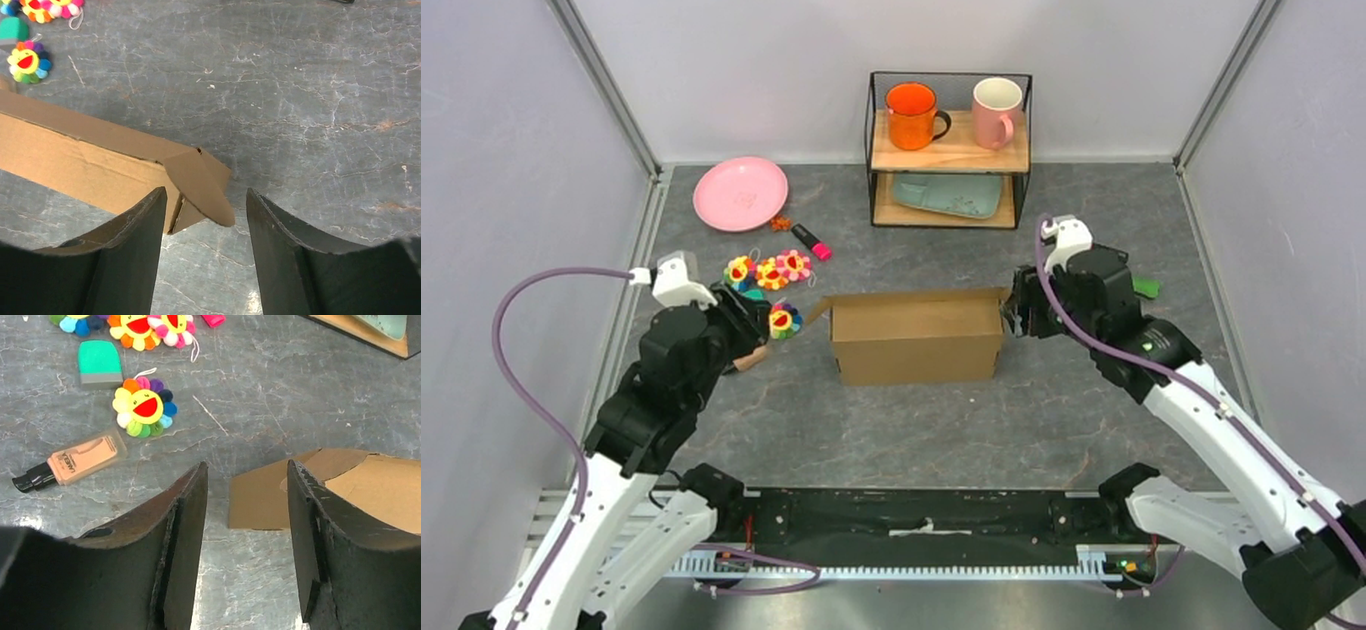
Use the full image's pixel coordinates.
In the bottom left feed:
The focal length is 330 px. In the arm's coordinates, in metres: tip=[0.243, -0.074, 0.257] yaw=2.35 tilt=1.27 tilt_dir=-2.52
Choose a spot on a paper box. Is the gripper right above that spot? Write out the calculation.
Paper box: pixel (415, 495)
Going straight down, the gripper lands at: (149, 516)
Error right in the picture ≈ 0.194 m
Error up in the picture ≈ 0.009 m
Picture right, in the arm's axes = (cos(yaw), sin(yaw)) = (cos(2.35), sin(2.35)) = (-0.703, 0.711)
Picture up, in the arm's axes = (-sin(yaw), cos(yaw)) = (-0.711, -0.703)
Move = error right * picture right + error up * picture up = 0.194 * (-0.703, 0.711) + 0.009 * (-0.711, -0.703) = (-0.143, 0.132) m
Goal = tip + move = (0.243, -0.074) + (-0.143, 0.132) = (0.100, 0.058) m
Distance to move = sqrt((-0.143)^2 + 0.132^2) = 0.195 m
Lined up (within 0.02 m)? 0.195 >= 0.02, so no
